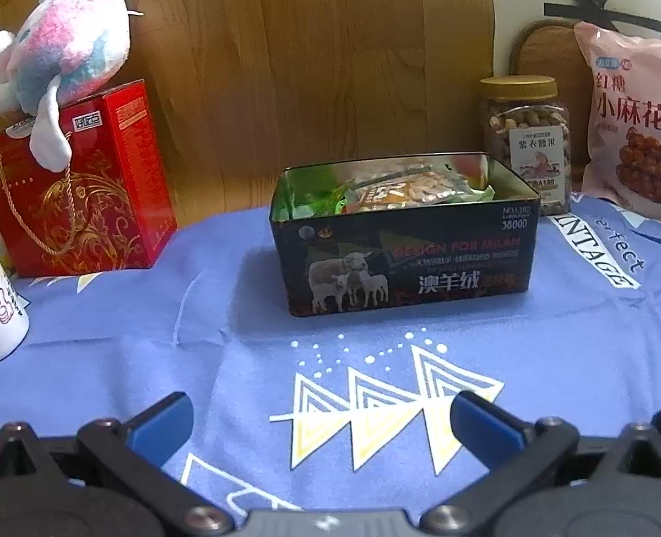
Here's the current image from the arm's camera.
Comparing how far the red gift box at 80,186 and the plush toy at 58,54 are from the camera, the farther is the red gift box.
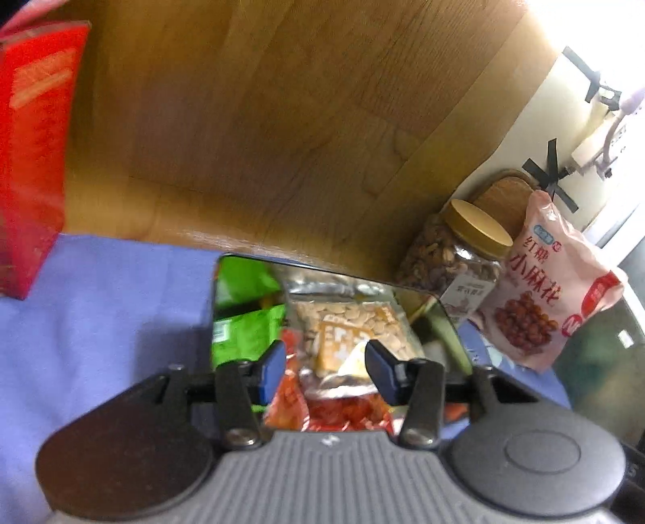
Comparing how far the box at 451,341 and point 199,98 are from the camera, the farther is the box at 451,341.
